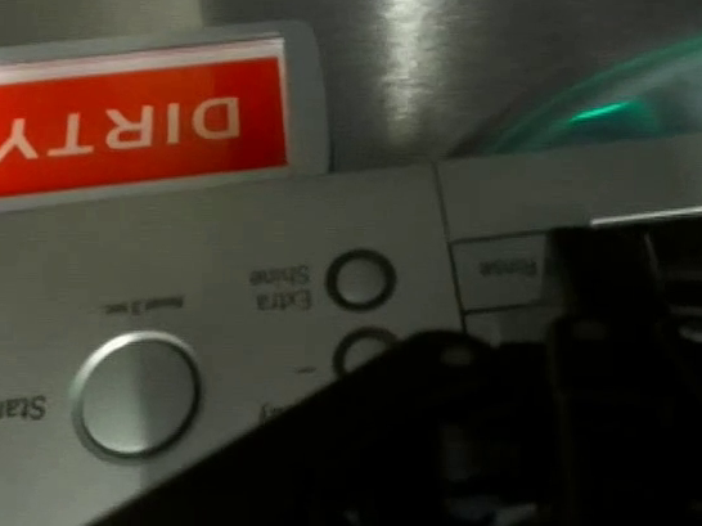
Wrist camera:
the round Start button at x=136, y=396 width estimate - 2.3 centimeters.
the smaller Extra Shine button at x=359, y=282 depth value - 17.8 centimeters.
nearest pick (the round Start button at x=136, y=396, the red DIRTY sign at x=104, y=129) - The round Start button.
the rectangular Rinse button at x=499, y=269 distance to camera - 18.0 centimeters.
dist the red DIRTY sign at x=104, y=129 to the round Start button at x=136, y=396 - 7.1 centimeters.
